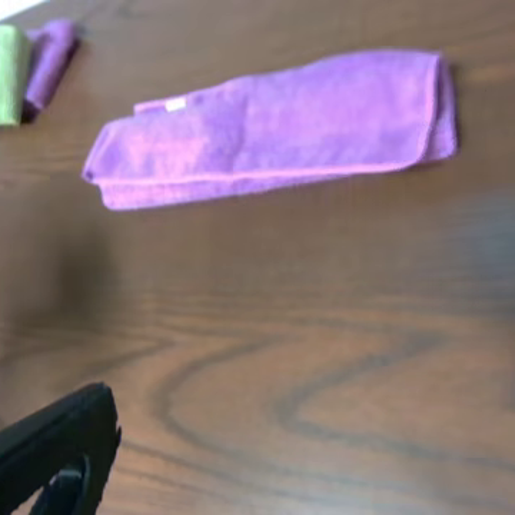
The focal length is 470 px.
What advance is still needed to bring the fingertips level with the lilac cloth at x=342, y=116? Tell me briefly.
10.9 inches forward.

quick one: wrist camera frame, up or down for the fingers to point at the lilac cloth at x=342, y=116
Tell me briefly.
Up.

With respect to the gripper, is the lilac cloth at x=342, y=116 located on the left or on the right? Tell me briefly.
Right, that's it.

